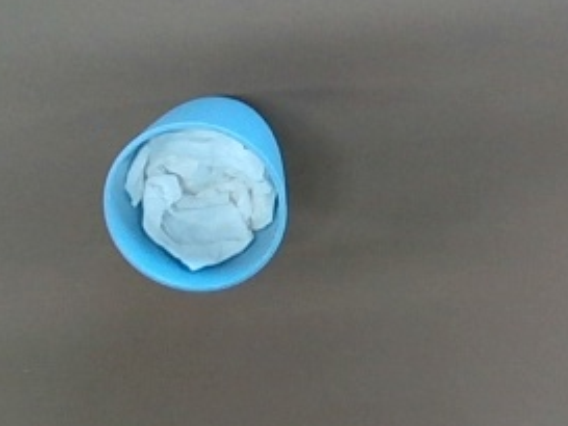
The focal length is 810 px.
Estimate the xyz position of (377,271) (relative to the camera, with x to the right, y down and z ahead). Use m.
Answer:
(0.056, 0.035, 0.475)

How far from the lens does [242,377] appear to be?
0.504 metres

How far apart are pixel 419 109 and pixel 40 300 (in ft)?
0.813

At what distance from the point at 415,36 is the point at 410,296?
0.154m

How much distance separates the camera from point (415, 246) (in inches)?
18.46

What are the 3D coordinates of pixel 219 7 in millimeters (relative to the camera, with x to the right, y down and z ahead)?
(-33, -107, 426)

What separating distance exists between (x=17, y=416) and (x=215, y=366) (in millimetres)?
130

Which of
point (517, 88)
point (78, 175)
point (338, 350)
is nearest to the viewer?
point (517, 88)

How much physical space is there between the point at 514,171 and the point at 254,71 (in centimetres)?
15.6

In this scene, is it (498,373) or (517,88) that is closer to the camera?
(517,88)

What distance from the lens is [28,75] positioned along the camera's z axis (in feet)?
1.453

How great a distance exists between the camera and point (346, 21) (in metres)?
0.426

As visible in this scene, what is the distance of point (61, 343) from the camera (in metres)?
0.499

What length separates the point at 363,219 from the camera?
46.5cm

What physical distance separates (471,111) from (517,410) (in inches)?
7.93

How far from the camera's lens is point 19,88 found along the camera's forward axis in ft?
1.462

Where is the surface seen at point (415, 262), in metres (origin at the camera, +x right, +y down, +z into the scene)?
(0.078, 0.030, 0.473)

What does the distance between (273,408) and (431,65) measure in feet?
0.770

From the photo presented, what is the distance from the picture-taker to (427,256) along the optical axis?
471 mm

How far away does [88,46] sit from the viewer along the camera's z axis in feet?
1.432

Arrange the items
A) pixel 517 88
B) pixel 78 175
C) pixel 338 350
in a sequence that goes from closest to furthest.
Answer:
1. pixel 517 88
2. pixel 78 175
3. pixel 338 350

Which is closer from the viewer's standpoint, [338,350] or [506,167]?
[506,167]

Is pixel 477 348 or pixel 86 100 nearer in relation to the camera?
pixel 86 100
